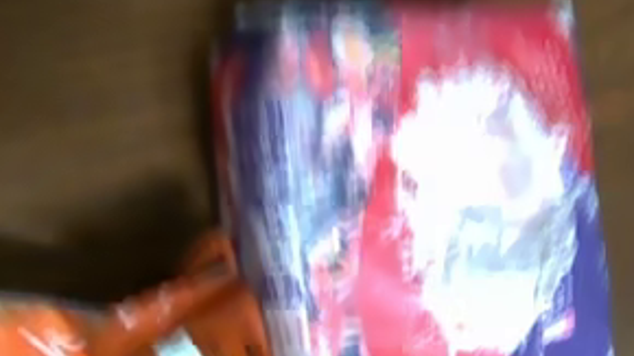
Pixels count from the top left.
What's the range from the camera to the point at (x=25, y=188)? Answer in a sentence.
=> From the lens, the point at (x=25, y=188) is about 20.5 cm away.
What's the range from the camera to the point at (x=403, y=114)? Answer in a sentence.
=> From the lens, the point at (x=403, y=114) is about 19.6 cm away.
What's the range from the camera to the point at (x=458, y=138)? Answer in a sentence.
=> From the lens, the point at (x=458, y=138) is about 20.2 cm away.
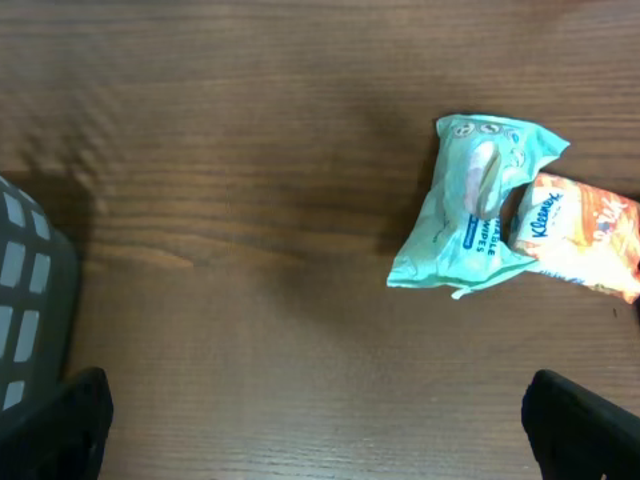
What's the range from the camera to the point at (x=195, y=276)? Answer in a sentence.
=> From the lens, the point at (x=195, y=276) is about 27.9 cm away.
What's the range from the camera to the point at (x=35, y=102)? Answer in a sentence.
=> From the lens, the point at (x=35, y=102) is about 32.4 cm away.
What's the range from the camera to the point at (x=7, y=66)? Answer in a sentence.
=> From the lens, the point at (x=7, y=66) is about 33.5 cm away.
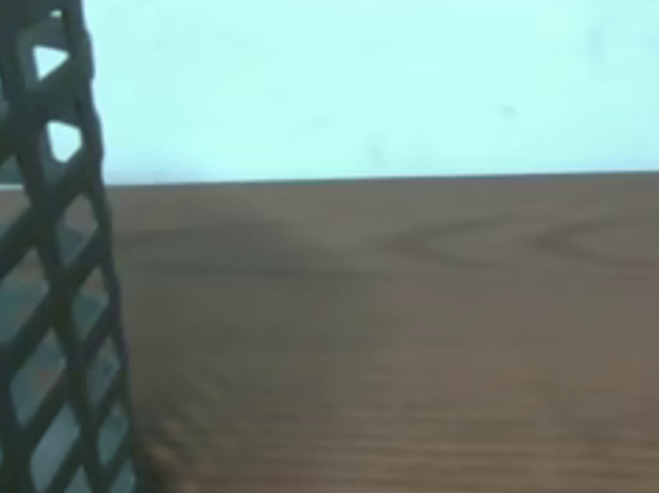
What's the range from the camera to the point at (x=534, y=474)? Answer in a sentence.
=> From the lens, the point at (x=534, y=474) is about 34.9 cm away.
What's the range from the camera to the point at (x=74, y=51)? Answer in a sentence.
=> From the lens, the point at (x=74, y=51) is about 24.0 cm away.
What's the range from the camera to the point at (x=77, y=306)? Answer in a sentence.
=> From the lens, the point at (x=77, y=306) is about 25.3 cm away.
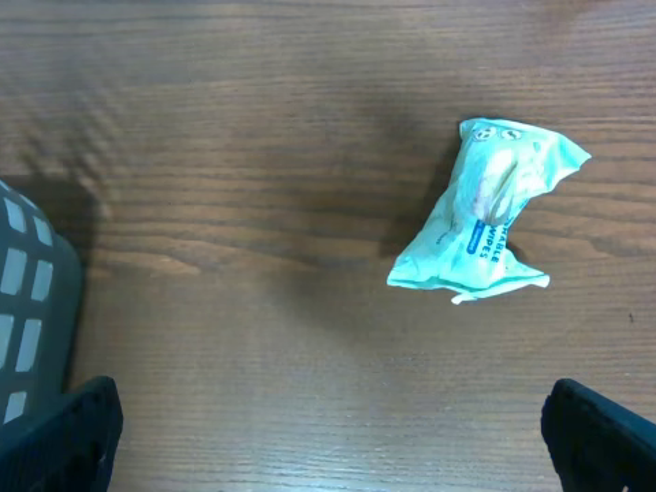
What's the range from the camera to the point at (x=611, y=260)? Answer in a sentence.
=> From the lens, the point at (x=611, y=260) is about 26.1 cm away.
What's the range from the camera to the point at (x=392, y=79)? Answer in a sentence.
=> From the lens, the point at (x=392, y=79) is about 30.4 cm away.
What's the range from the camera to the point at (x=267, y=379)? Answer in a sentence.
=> From the lens, the point at (x=267, y=379) is about 26.1 cm away.
